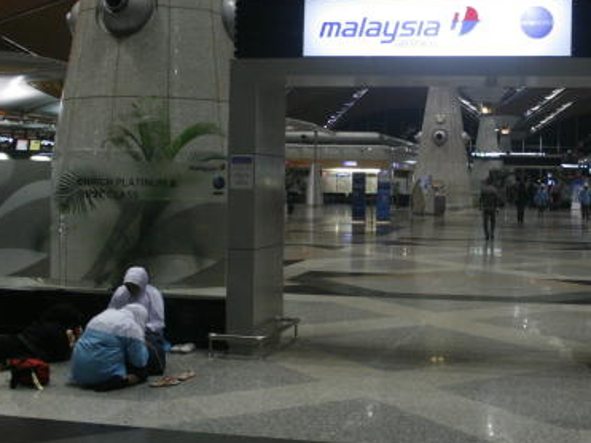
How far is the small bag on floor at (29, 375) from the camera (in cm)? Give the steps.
Edge pixels: (9, 373), (50, 373)
Physical size: about 33.4 cm
Size in pixels = 50 - 9 = 41 px
Focal length: about 770 px
Depth = focal length * physical size / size in pixels = 770 * 33.4 / 41 = 627.3 cm
